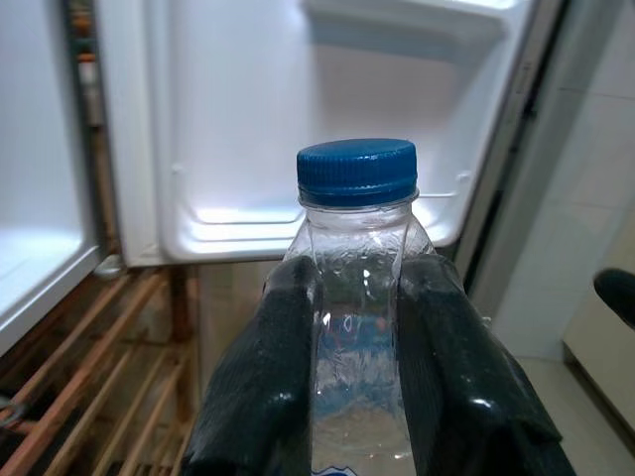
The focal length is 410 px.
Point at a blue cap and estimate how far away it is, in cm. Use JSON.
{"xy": [356, 172], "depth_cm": 8.4}
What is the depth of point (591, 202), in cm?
98.6
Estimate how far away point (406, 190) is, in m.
0.09
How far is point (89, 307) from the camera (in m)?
0.42
